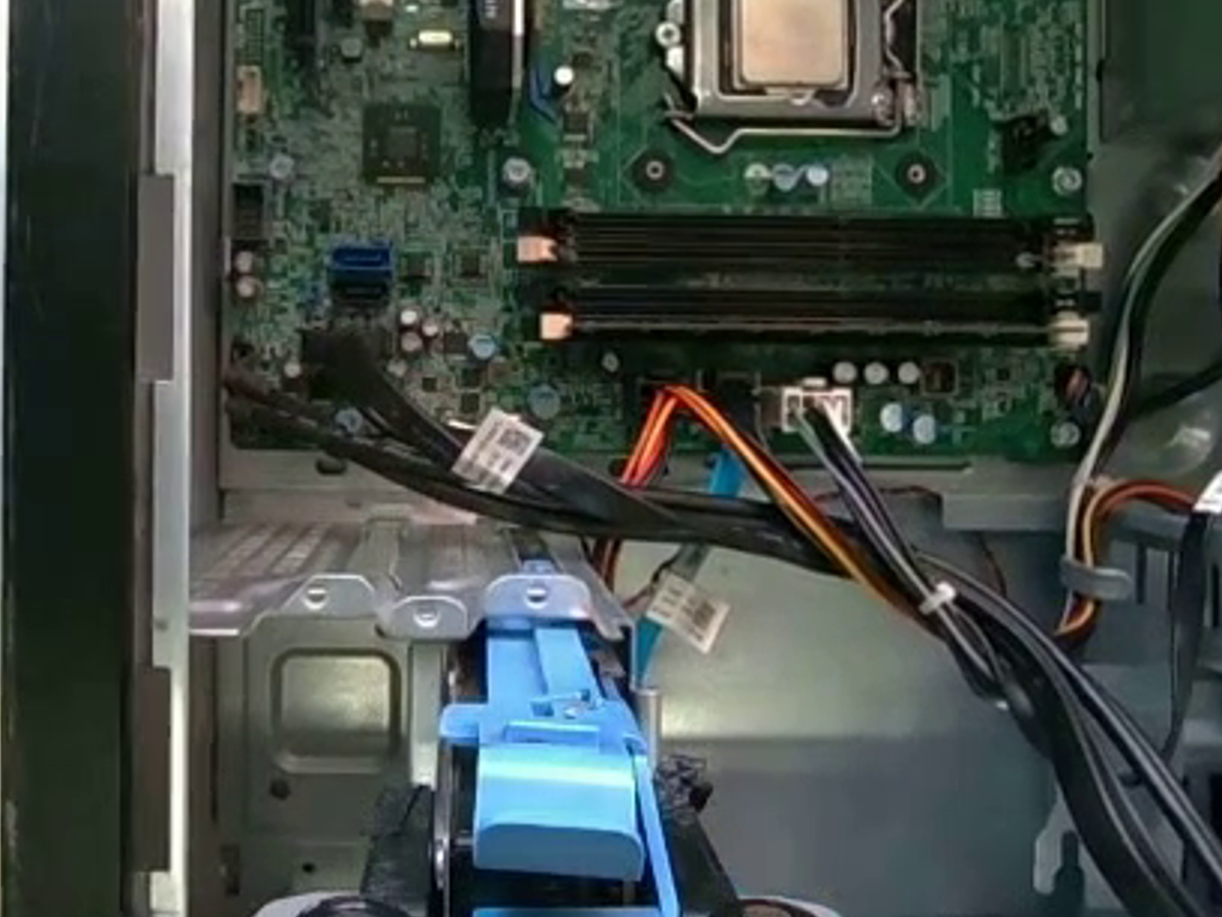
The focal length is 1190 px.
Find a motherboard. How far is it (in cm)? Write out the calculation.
Position in the image: (666, 7)
Opposite edges: (235, 42), (1088, 53)
Apparent size = sqrt((1088 - 235)^2 + (53 - 42)^2) = 853 px
True size: about 24.6 cm
Depth = focal length * true size / apparent size = 1190 * 24.6 / 853 = 34.3 cm
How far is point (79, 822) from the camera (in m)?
0.177
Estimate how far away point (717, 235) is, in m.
0.331
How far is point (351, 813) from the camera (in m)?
0.349
